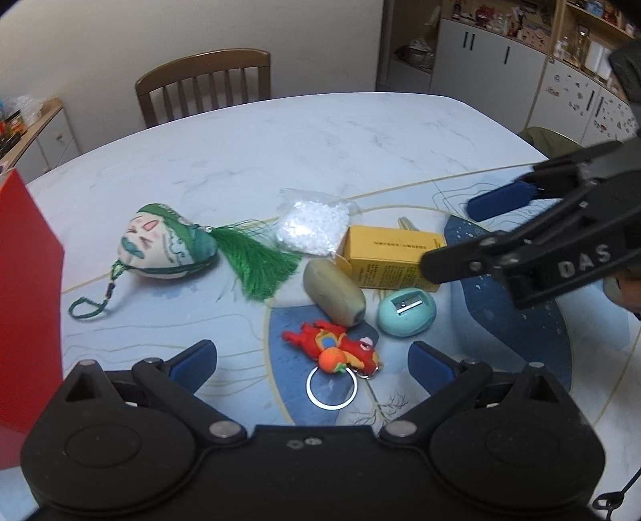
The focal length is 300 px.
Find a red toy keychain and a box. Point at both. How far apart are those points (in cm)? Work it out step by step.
Red toy keychain: at (319, 339), depth: about 16.4 cm
Box: at (377, 257), depth: about 18.4 cm
Offset in the image plane: about 5.9 cm
Depth offset = 18.4 - 16.4 = 2.0 cm
Distance = sqrt(offset in the image plane^2 + depth offset^2) = sqrt(5.9^2 + 2.0^2) = 6.2 cm
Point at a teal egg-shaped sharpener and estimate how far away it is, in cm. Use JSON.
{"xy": [408, 311], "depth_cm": 17.4}
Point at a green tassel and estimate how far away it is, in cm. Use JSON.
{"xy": [261, 266], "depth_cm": 20.9}
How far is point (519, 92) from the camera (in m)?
1.357
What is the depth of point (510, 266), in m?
0.096
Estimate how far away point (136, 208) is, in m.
0.262
